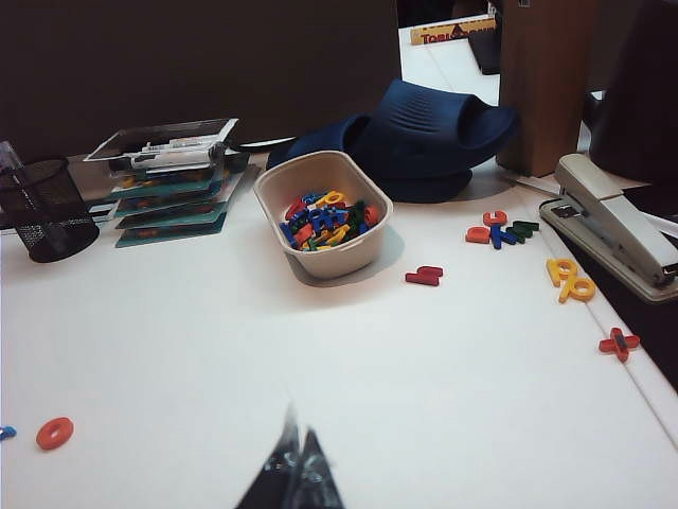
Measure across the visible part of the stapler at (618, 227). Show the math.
Actual span ≈ 5.3 cm
Edge pixels: (593, 257), (635, 208)
Span in pixels = sqrt((635 - 593)^2 + (257 - 208)^2) = 65 px
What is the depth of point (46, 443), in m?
0.350
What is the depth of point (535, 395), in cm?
32.8
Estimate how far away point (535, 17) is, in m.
0.470
